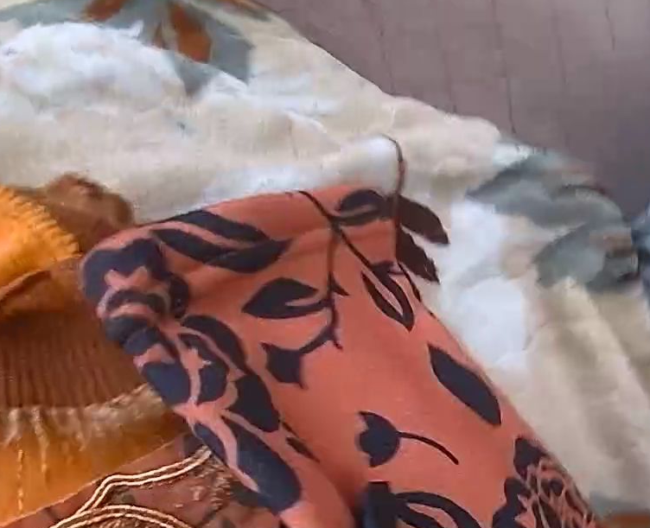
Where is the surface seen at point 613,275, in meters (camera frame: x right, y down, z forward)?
(0.117, 0.001, 0.194)

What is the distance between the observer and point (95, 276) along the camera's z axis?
0.10 meters

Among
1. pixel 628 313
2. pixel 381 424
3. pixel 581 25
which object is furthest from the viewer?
pixel 581 25

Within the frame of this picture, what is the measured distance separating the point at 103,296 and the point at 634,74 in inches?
11.34

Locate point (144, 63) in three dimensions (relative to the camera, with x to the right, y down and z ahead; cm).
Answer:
(-6.6, -7.7, 18.1)

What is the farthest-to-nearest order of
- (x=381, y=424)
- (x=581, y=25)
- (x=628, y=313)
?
(x=581, y=25), (x=628, y=313), (x=381, y=424)

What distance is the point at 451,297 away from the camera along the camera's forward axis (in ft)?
0.60

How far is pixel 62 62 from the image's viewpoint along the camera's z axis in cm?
16.8

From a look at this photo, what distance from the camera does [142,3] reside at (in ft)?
0.65

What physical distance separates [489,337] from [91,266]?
136 mm

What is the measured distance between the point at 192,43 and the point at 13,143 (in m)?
0.08

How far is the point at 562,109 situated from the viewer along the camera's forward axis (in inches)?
10.38

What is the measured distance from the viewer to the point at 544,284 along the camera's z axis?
0.20m

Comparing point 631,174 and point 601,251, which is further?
point 631,174

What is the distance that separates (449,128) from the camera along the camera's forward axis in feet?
0.66

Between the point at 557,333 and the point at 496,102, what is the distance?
0.14m

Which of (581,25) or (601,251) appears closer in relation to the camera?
(601,251)

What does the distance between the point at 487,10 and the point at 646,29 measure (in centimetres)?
9.4

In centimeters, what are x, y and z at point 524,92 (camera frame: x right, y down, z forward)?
(10.5, -9.6, 26.3)

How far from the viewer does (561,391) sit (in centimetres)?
18.0

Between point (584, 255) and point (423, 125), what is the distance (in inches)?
3.22

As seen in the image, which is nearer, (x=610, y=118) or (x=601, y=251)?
(x=601, y=251)

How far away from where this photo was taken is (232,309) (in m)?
0.12
